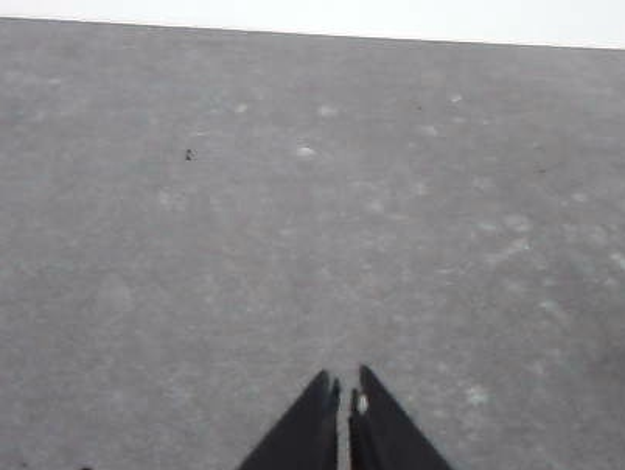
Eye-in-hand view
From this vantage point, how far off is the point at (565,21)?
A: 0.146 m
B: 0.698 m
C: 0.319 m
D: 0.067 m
B
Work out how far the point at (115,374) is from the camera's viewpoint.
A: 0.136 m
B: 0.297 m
B
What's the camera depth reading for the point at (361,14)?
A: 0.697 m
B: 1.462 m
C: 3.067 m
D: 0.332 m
A
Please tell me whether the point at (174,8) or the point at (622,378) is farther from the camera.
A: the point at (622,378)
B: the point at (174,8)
B
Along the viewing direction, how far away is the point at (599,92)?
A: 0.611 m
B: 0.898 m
A
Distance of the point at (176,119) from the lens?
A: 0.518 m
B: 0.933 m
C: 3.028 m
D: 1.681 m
A
